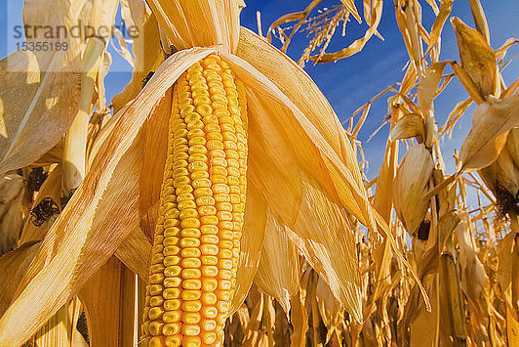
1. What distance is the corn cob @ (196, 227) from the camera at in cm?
25.0
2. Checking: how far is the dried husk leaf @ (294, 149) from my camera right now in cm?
31.4
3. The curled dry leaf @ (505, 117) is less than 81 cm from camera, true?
yes
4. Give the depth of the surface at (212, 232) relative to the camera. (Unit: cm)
25.2
